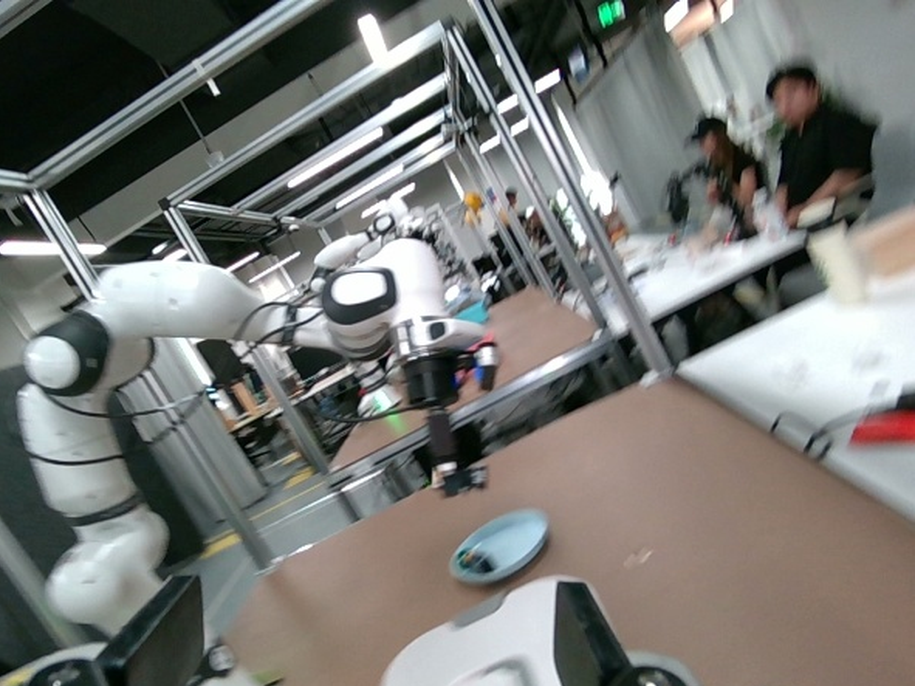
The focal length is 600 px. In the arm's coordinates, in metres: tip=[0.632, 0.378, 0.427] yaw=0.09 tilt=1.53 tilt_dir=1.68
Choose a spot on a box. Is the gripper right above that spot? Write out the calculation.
Box: pixel (490, 682)
Spot straight below the gripper: below the picture
Offset right in the picture ≈ -0.061 m
Offset up in the picture ≈ 0.288 m
Picture right, in the arm's axes = (cos(yaw), sin(yaw)) = (cos(0.09), sin(0.09)) = (0.996, 0.090)
Picture up, in the arm's axes = (-sin(yaw), cos(yaw)) = (-0.090, 0.996)
Move = offset right * picture right + offset up * picture up = -0.061 * (0.996, 0.090) + 0.288 * (-0.090, 0.996) = (-0.087, 0.281) m
New position = tip + move = (0.632, 0.378) + (-0.087, 0.281) = (0.545, 0.659) m
Distance to move = sqrt((-0.087)^2 + 0.281^2) = 0.294 m
Lined up (within 0.02 m)? 0.294 >= 0.02, so no
